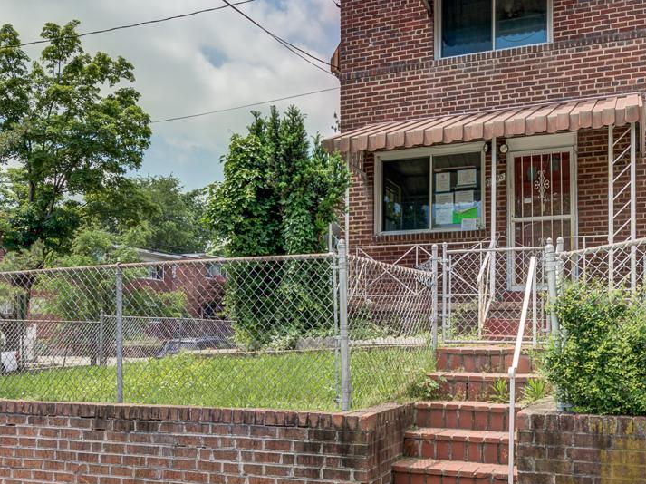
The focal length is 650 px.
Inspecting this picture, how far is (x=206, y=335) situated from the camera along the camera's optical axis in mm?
6676

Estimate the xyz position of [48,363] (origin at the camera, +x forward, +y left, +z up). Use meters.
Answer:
(7.08, 2.65, -1.22)

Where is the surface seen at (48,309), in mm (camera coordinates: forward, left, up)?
(8405, 3126, -813)

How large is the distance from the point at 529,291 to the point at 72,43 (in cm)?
1552

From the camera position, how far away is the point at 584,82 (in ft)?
30.5

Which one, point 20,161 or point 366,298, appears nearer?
point 366,298

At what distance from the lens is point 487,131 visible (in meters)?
8.54

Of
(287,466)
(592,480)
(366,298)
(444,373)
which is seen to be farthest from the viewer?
(366,298)

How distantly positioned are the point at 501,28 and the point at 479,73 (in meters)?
0.82

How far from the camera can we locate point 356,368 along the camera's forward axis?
534 centimetres

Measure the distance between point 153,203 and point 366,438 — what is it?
16.3 m

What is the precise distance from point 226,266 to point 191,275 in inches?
28.7

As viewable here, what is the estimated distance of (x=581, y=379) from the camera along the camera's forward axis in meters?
3.88

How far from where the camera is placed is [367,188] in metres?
10.8

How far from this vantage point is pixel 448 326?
698 centimetres

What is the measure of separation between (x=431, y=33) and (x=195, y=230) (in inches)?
2011

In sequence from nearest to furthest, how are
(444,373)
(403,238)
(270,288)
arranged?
1. (444,373)
2. (270,288)
3. (403,238)

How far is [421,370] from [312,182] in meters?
4.32

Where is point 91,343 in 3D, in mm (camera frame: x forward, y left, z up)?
(7093, 2247, -1031)

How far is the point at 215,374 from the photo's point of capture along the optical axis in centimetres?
624

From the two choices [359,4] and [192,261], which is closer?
[192,261]

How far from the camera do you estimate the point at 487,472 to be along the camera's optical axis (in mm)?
4448

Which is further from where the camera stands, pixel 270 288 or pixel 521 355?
pixel 270 288
